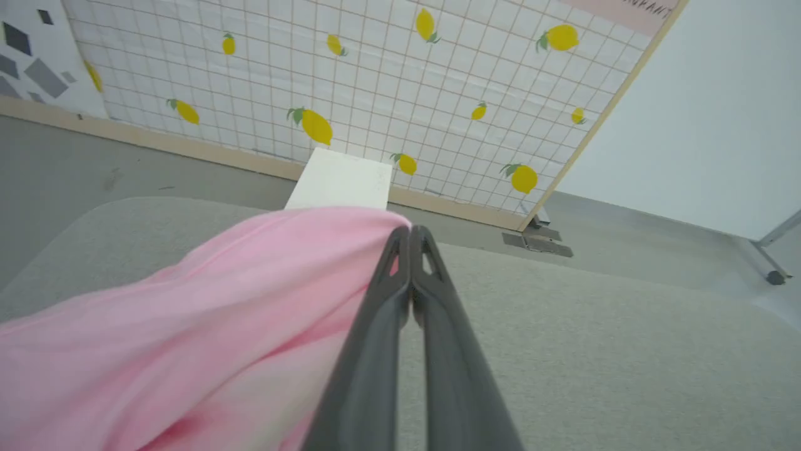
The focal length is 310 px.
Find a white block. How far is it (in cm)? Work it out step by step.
Pixel: (343, 180)
Edges: (300, 178), (390, 178)
Apparent size = 390 - 300 = 90 px
Real size ≈ 22.9 cm
Distance = focal length · real size / apparent size = 310 · 22.9 / 90 = 78.9 cm
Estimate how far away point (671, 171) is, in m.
1.03
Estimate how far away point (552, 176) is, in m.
0.84
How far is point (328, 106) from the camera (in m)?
0.74
